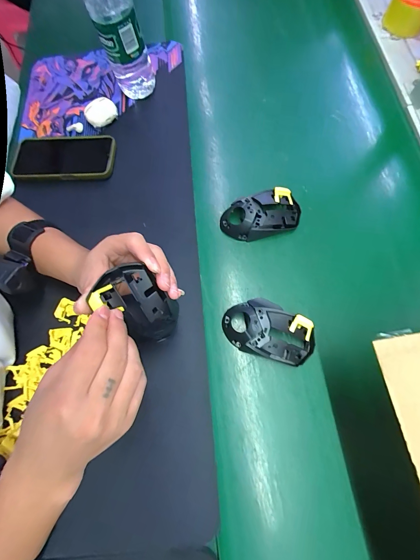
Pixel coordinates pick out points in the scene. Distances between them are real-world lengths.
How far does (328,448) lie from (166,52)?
2.281 ft

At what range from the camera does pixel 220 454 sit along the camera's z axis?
1.056 ft

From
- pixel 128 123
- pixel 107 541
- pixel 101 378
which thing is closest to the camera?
pixel 101 378

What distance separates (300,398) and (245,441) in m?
0.085

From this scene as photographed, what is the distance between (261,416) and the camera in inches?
13.17

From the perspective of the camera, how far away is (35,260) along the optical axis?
13.45 inches

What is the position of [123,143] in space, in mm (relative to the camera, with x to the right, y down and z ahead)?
(-141, -223, 449)

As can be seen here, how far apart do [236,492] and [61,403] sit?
0.237 m

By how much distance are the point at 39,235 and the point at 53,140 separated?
21.7 cm

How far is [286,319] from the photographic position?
0.344 m

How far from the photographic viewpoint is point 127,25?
0.387m

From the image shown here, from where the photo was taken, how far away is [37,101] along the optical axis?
1.638 feet

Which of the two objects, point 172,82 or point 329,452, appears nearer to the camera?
point 329,452

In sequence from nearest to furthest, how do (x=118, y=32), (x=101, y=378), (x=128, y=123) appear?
1. (x=101, y=378)
2. (x=118, y=32)
3. (x=128, y=123)

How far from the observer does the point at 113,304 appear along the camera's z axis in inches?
9.77

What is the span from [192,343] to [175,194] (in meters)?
0.213

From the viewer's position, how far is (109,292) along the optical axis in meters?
0.243

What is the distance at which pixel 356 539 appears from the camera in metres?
0.300

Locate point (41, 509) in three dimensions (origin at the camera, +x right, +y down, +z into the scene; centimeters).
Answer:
(-13.2, 18.1, 21.5)

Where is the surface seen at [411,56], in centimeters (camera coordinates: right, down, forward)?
(38.6, -42.6, 52.6)

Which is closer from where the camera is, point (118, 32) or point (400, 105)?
point (118, 32)

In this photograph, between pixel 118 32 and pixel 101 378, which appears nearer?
pixel 101 378

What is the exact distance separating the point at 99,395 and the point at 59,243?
22.2 cm
